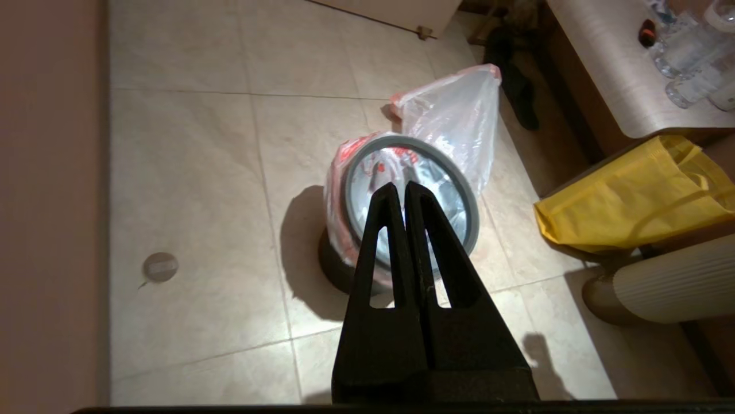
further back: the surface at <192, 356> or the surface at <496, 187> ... the surface at <496, 187>
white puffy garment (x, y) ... white puffy garment not found
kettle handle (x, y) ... not in the image
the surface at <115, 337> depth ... 63.5 cm
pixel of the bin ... <472, 227>
